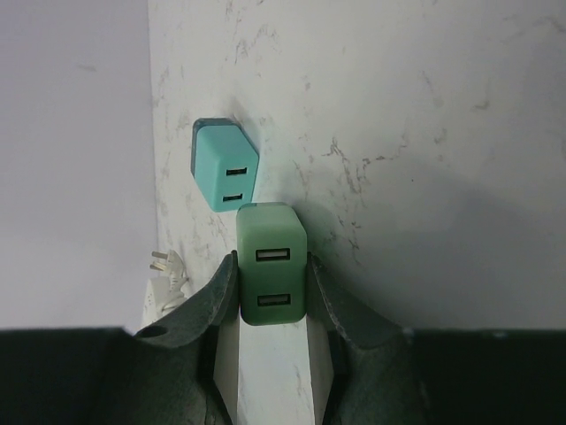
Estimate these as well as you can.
<question>How far apart are the jaw tips and the green plug near column 270, row 230?
Options: 17 mm | 27 mm</question>
<answer>27 mm</answer>
